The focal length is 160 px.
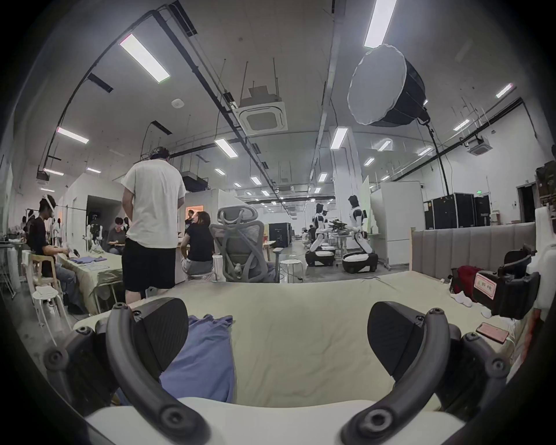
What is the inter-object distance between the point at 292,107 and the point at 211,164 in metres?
5.09

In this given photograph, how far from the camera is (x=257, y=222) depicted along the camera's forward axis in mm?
1366

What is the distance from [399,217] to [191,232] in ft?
11.85

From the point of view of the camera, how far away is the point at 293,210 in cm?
863.7

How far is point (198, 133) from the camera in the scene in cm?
552.2

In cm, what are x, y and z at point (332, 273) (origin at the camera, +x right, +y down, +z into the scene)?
(110.2, 102.3, 316.9)

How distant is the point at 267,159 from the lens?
8.29 metres

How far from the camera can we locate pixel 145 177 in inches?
35.98

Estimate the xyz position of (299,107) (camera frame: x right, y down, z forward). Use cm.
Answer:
(71.9, -392.7, 472.2)

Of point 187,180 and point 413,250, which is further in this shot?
point 187,180

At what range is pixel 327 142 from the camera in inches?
252.79

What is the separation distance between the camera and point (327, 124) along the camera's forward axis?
5598mm

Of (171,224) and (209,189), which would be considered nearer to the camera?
(171,224)

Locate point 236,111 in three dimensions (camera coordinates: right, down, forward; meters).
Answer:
(-0.831, -2.214, 2.744)

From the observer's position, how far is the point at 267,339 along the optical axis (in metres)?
0.52

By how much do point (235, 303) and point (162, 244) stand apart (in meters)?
0.70

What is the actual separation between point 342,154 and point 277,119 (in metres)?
3.94

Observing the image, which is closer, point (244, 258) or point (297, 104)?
point (244, 258)

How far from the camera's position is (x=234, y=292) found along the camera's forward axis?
107.3 centimetres

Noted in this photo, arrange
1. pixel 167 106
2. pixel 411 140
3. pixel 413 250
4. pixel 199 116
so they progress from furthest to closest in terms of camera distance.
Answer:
pixel 411 140, pixel 199 116, pixel 167 106, pixel 413 250

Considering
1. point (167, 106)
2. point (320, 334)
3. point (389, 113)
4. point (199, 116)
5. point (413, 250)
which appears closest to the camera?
point (320, 334)

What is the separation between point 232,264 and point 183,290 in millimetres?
522

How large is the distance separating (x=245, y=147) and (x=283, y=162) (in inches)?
157.89
